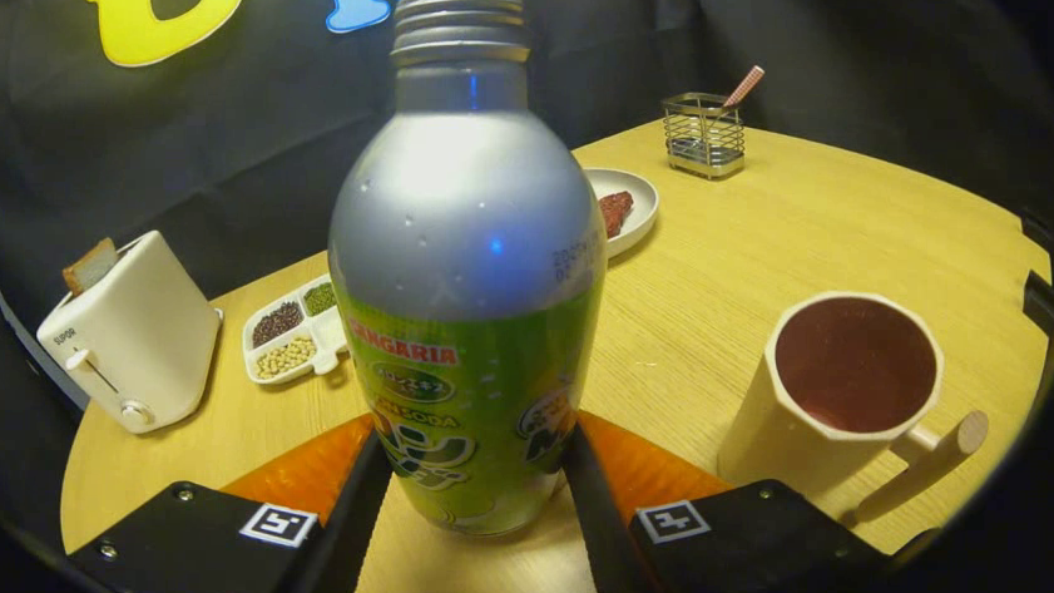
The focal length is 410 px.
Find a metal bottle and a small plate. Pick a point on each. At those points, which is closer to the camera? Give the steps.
Metal bottle: pixel (469, 231), depth ~ 7.1 cm
Small plate: pixel (613, 181), depth ~ 45.0 cm
Depths: 7.1 < 45.0
Answer: metal bottle
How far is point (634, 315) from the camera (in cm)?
27.6
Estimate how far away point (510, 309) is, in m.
0.075
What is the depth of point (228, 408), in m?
0.279
